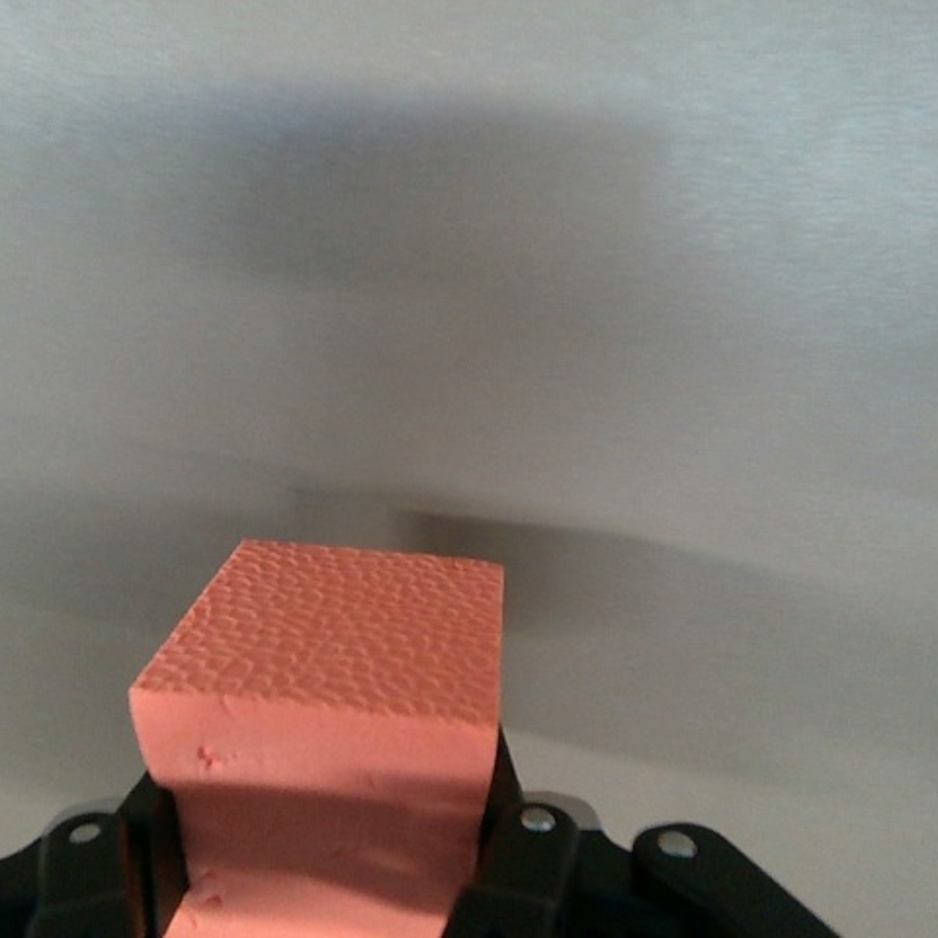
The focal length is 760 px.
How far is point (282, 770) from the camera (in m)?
0.118
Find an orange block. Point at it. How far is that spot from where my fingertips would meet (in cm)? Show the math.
Where the fingertips would meet: at (339, 747), depth ≈ 16.4 cm
Orange block: at (317, 714), depth ≈ 11.3 cm
Forward = object depth - fingertip depth = 11.3 - 16.4 = -5.1 cm
Right of the fingertips ≈ 0.0 cm
Down from the fingertips ≈ -2.3 cm
Distance = √(forward² + right² + down²) = √((-5.1)² + 0.0² + (-2.3)²) = 5.6 cm
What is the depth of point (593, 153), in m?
0.162
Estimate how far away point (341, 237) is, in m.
0.182
